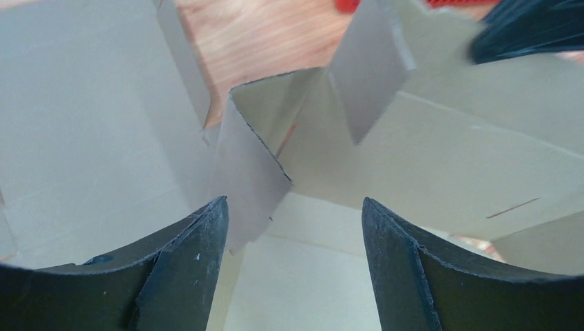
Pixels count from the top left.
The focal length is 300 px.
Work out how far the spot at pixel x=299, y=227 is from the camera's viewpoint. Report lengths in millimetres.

399 mm

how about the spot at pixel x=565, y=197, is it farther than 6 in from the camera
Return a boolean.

True

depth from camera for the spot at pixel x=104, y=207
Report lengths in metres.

0.370 m

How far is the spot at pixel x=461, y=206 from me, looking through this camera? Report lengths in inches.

13.1 in

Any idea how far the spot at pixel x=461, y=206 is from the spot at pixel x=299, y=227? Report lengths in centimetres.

19.7 cm

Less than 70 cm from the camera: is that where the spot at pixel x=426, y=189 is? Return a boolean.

True

